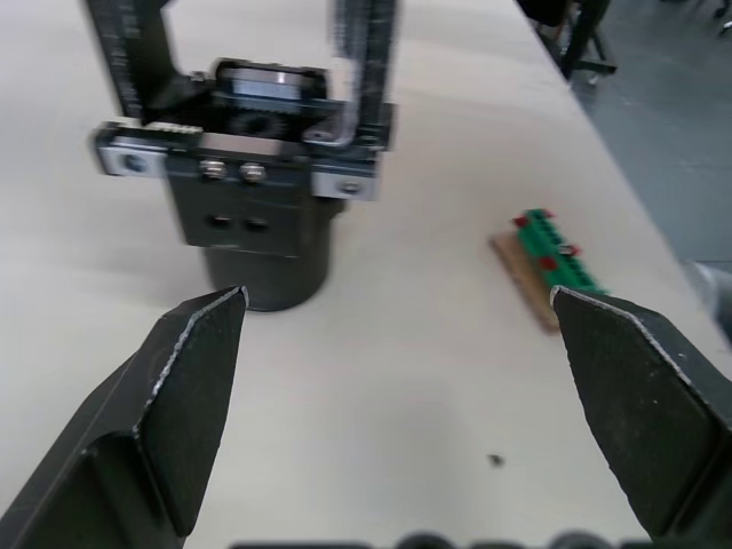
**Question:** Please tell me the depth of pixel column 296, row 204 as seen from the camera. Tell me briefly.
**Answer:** It's roughly 11.4 centimetres from the lens.

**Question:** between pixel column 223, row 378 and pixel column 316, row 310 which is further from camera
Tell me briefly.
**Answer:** Pixel column 316, row 310 is more distant.

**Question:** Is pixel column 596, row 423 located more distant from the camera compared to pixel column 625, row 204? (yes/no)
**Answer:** No.

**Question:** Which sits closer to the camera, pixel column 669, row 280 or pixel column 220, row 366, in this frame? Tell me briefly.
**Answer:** That's pixel column 220, row 366.

